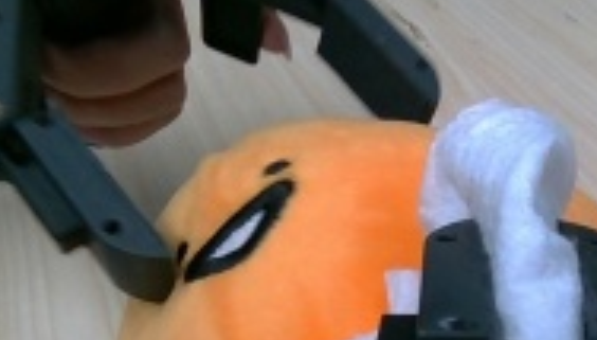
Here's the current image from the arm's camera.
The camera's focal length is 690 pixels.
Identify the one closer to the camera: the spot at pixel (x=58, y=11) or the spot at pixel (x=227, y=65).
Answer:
spot at pixel (x=58, y=11)
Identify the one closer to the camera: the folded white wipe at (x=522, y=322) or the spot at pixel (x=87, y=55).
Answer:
folded white wipe at (x=522, y=322)
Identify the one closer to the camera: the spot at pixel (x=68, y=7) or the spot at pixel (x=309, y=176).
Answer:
spot at pixel (x=309, y=176)
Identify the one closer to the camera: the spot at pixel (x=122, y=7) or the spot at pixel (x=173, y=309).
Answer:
spot at pixel (x=173, y=309)
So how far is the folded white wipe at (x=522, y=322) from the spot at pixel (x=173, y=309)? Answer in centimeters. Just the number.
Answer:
7.4
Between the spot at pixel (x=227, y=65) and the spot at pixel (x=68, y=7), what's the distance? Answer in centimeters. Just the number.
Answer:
19.0
